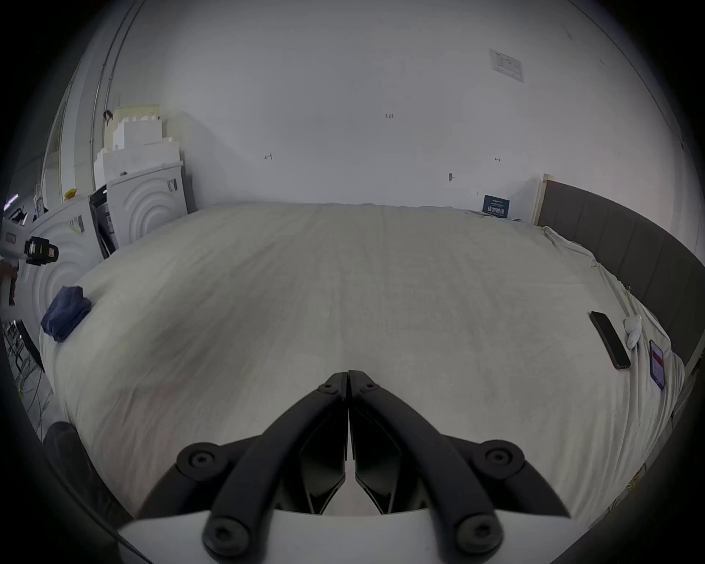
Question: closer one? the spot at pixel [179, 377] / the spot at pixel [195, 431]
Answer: spot at pixel [195, 431]

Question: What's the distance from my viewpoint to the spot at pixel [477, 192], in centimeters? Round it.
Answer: 95

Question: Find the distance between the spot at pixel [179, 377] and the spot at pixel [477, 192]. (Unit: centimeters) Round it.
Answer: 133

